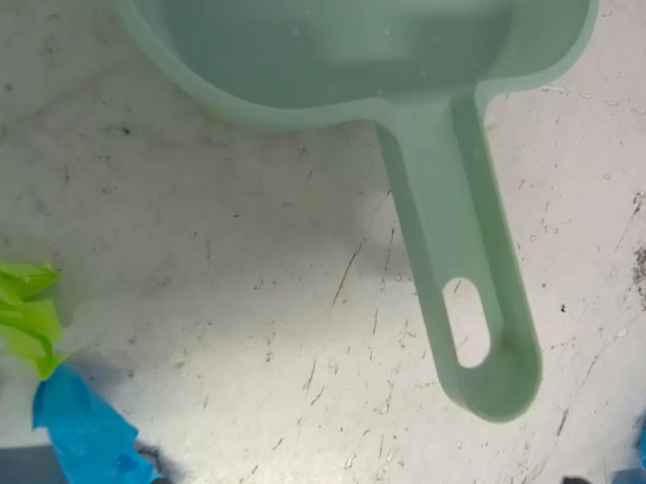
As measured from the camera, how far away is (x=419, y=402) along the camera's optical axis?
0.164 meters

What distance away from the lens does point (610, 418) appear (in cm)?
19.5

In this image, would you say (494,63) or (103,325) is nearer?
(103,325)

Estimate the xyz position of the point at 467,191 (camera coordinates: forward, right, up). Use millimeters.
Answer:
(130, 42, 14)

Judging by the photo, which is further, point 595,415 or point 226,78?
point 595,415

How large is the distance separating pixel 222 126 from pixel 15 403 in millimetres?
86

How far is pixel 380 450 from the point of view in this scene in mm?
160

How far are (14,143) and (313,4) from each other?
0.087 metres

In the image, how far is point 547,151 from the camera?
17.1cm

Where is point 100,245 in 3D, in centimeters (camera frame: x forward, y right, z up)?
(13.0, -5.8, -0.1)

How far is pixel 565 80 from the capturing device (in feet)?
0.559

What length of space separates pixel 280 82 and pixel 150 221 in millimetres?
53

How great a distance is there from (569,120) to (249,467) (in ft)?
0.542

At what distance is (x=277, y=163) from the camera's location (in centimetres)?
14.1

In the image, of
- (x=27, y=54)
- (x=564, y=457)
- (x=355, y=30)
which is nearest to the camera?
(x=27, y=54)

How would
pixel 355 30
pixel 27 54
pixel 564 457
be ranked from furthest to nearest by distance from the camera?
pixel 564 457 > pixel 355 30 > pixel 27 54

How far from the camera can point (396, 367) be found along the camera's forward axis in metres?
0.160

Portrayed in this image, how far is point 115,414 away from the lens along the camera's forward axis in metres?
0.130

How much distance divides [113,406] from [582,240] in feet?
0.579

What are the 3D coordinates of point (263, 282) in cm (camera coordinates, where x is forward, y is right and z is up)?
(14.3, -1.7, -1.2)

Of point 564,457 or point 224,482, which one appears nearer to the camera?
point 224,482

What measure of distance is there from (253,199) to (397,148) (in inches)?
1.77

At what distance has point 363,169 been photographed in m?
0.150
